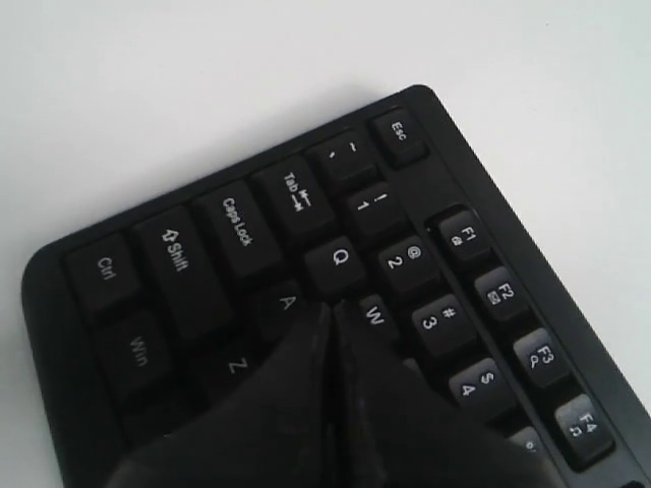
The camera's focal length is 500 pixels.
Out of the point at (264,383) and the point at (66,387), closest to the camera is the point at (264,383).
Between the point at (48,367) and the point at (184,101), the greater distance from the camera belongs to the point at (184,101).
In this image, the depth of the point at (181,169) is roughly 17 centimetres.
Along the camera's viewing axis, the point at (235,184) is 15 centimetres out.
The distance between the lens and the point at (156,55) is 18 centimetres.
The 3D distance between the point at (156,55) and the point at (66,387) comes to 12 centimetres.
